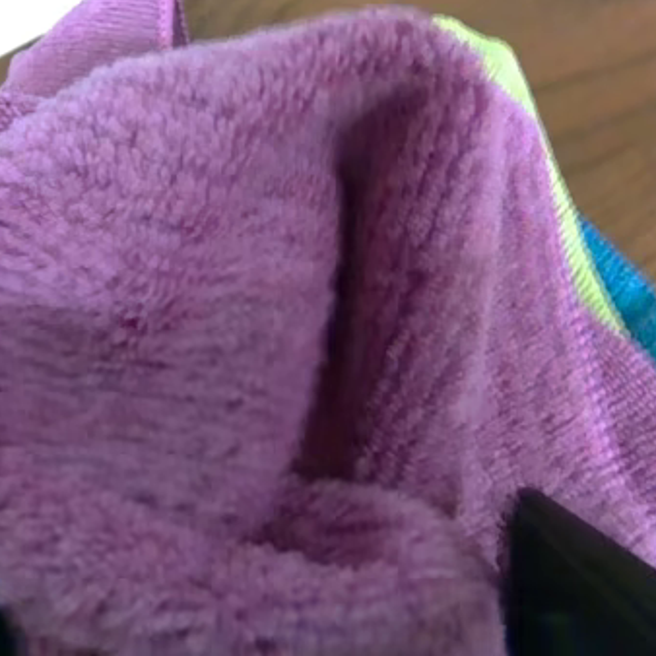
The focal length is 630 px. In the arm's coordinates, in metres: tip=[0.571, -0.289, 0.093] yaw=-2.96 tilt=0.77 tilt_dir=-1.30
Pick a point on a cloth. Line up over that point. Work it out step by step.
Cloth: pixel (189, 356)
Spot straight below the gripper: (266, 535)
Error right in the picture ≈ -0.006 m
Error up in the picture ≈ 0.019 m
Picture right, in the arm's axes = (cos(yaw), sin(yaw)) = (cos(-2.96), sin(-2.96)) = (-0.984, -0.181)
Picture up, in the arm's axes = (-sin(yaw), cos(yaw)) = (0.181, -0.984)
Move = error right × picture right + error up × picture up = -0.006 × (-0.984, -0.181) + 0.019 × (0.181, -0.984) = (0.009, -0.018) m
Target = tip + move = (0.571, -0.289) + (0.009, -0.018) = (0.580, -0.307) m
Length of the move = √(0.009² + (-0.018)²) = 0.02012 m
Lined up already (within 0.02 m)? 0.02012 ≥ 0.02, so no
